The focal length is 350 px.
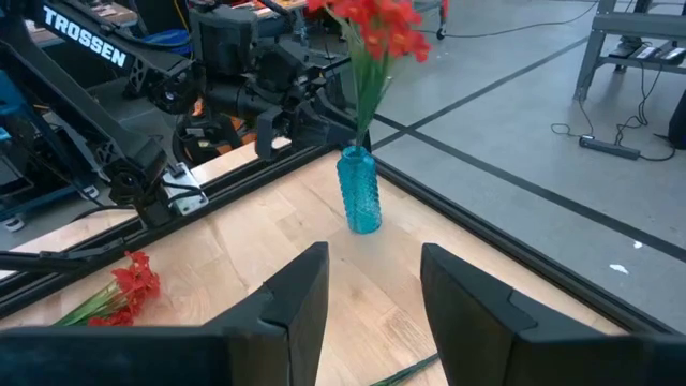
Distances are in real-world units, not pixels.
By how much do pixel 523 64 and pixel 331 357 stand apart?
3.35m

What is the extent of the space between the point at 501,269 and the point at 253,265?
34.9 cm

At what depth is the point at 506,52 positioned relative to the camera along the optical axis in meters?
3.31

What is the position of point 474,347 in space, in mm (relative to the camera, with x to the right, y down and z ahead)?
(27, 31, 71)

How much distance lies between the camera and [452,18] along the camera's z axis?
435.6cm

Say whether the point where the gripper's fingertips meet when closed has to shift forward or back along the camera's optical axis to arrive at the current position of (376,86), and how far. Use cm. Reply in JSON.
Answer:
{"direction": "forward", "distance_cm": 29.3}

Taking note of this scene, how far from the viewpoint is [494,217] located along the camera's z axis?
1.67 meters

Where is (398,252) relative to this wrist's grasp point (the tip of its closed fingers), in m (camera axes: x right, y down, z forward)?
(0.066, 0.064, 0.390)

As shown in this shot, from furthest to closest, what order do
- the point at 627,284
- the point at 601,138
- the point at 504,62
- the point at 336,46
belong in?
the point at 336,46, the point at 504,62, the point at 601,138, the point at 627,284

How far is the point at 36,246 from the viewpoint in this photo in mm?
634

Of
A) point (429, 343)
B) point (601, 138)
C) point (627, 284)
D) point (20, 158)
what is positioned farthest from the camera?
point (20, 158)

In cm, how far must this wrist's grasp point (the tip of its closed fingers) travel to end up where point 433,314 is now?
2.5

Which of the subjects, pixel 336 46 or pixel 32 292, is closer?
pixel 32 292

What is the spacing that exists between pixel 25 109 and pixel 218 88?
2408 millimetres

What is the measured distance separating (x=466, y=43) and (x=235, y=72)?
12.561 feet

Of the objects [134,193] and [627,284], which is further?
[627,284]

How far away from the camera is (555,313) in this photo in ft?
0.21

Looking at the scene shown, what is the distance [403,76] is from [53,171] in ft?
9.24

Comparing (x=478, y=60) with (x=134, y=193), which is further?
(x=478, y=60)

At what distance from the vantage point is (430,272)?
94 millimetres

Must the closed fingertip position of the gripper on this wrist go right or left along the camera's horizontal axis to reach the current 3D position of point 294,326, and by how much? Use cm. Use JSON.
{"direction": "left", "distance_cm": 1.9}

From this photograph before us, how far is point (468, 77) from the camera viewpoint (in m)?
3.00

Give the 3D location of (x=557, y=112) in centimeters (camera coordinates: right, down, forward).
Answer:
(144.6, -56.2, 233.7)

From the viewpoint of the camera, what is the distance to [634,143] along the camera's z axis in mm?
1955

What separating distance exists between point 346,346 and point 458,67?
129.14 inches

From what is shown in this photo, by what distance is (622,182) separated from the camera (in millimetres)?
1723

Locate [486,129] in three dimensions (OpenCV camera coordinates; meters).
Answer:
(0.944, -0.439, 2.315)
